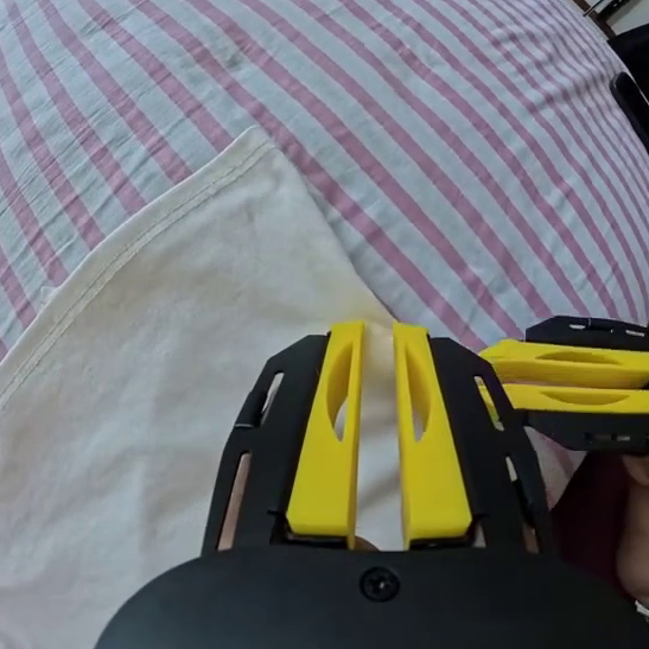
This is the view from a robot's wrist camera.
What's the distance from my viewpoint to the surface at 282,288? 27.4cm.
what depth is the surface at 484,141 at 32.4cm.
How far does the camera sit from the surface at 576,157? 34.3cm.
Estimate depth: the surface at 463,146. 32.0cm.
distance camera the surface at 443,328 31.2cm.
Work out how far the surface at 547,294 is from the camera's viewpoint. 33.2cm.
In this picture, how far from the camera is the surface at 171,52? 27.8cm.
